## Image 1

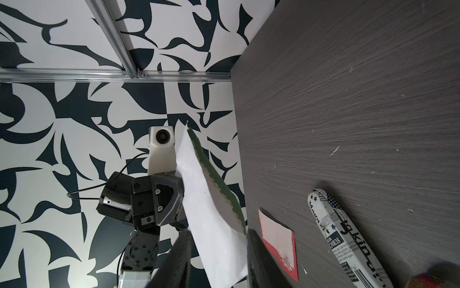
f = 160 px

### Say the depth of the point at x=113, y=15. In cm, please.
roughly 39.9 centimeters

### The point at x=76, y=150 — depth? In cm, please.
roughly 59.9 centimeters

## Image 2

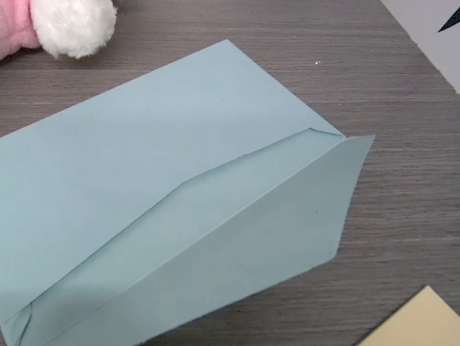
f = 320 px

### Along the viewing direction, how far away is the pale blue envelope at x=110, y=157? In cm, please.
roughly 16.8 centimeters

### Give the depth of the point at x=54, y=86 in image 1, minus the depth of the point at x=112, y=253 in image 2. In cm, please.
45.4 centimeters

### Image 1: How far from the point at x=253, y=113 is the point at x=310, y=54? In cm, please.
roughly 25.5 centimeters

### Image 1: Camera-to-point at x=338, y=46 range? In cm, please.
roughly 26.5 centimeters

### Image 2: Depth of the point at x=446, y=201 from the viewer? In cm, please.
roughly 22.5 centimeters

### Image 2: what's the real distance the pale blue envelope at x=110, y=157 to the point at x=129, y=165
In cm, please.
roughly 1.3 centimeters

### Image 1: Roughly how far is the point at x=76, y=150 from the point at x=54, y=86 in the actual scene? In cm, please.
roughly 23.3 centimeters

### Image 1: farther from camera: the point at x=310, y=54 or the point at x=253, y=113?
the point at x=253, y=113

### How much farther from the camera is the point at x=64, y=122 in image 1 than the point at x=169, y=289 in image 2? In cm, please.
45.6 centimeters

